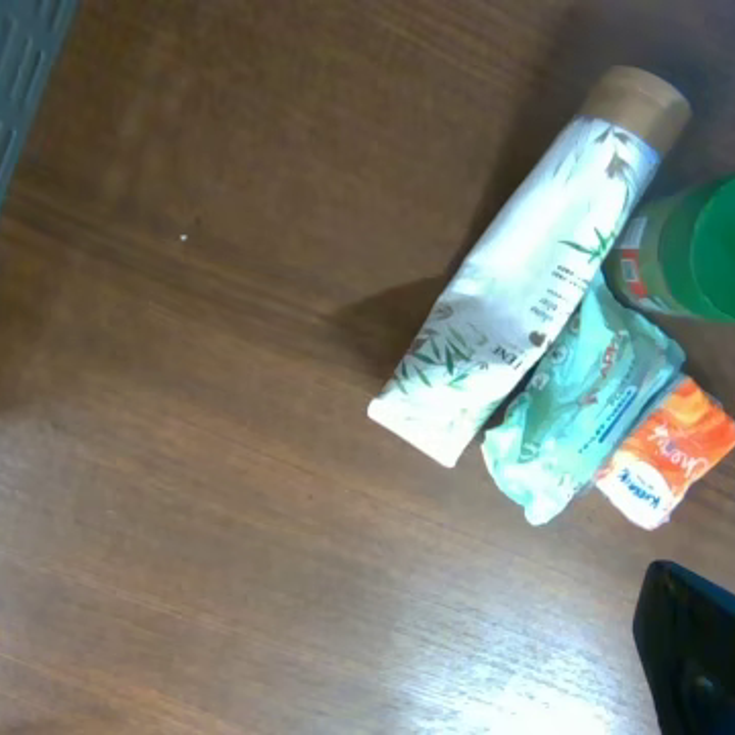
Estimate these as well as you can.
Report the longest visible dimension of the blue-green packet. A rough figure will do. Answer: 12 cm
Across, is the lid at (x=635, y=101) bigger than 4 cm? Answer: No
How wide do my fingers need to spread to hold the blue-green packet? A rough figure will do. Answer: 6 cm
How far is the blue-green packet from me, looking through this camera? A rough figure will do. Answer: 33 cm
